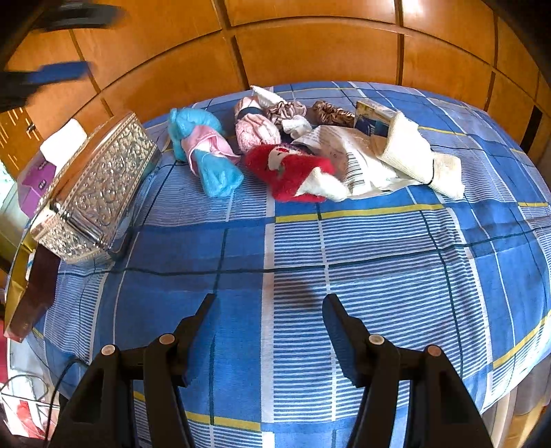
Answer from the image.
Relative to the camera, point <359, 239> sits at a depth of 151 mm.
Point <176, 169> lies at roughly 242 mm from the camera.
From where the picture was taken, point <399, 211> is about 158 mm away.
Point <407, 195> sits 165 mm from the camera.
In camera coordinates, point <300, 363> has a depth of 111 mm.
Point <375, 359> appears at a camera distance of 63 mm.
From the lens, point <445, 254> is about 126 mm away.
